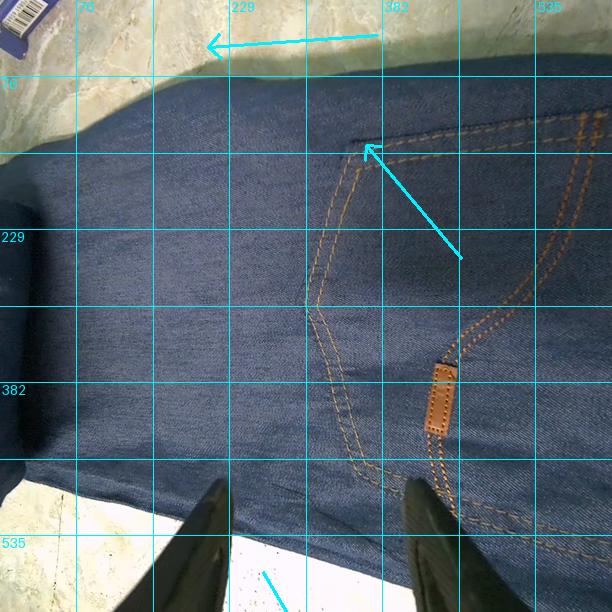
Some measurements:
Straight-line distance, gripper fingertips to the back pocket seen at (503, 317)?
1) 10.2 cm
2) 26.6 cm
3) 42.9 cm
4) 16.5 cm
1
